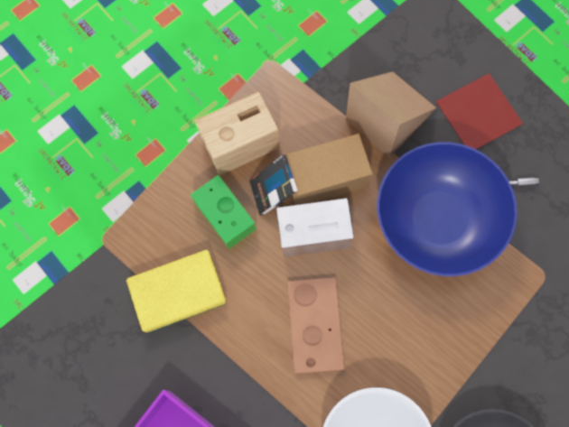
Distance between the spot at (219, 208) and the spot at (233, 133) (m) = 0.104
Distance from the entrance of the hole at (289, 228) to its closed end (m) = 0.010
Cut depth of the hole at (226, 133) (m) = 0.006
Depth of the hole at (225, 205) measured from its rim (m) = 0.007
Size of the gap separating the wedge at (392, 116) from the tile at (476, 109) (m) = 0.005
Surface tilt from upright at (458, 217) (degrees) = 90
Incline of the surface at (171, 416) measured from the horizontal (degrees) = 0
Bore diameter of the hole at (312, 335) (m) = 0.027
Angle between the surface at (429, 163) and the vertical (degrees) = 40
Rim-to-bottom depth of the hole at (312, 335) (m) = 0.004
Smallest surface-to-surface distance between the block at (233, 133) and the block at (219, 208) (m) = 0.011
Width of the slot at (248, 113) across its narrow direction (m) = 0.012
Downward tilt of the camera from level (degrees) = 75
